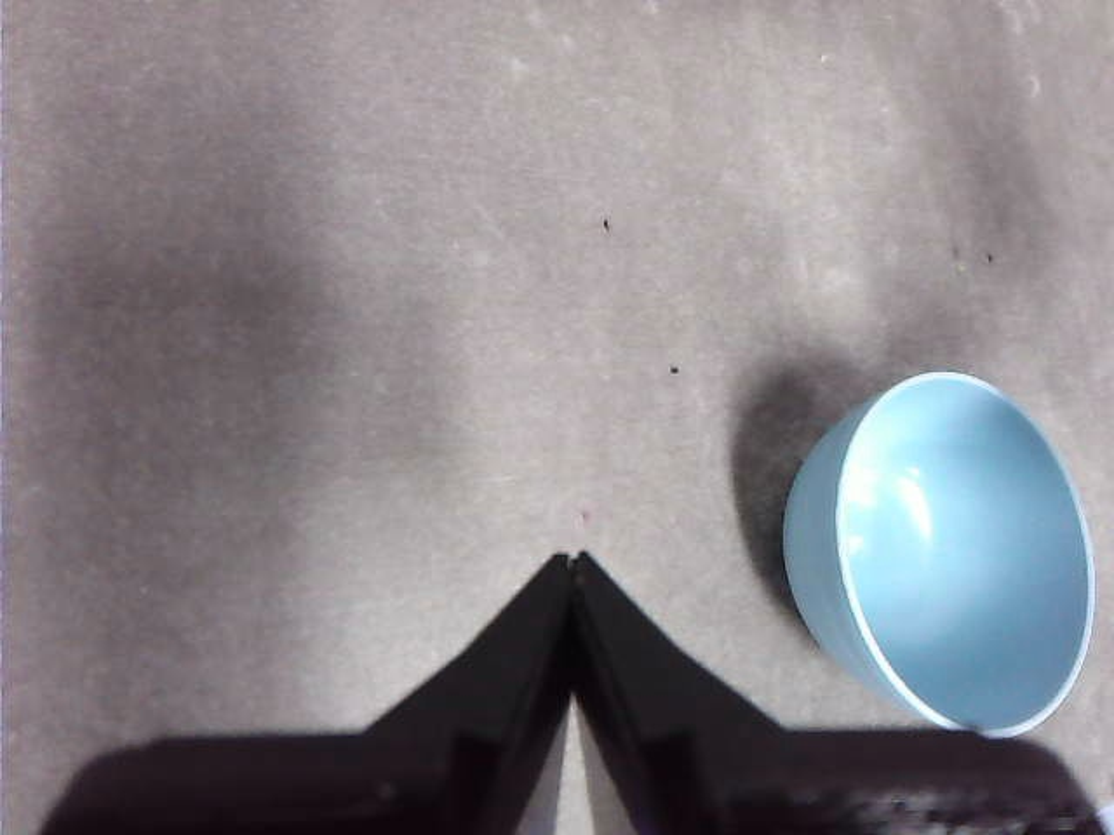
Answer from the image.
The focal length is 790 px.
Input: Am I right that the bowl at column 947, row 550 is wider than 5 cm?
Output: Yes.
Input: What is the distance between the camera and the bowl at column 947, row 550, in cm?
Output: 31.7 cm.
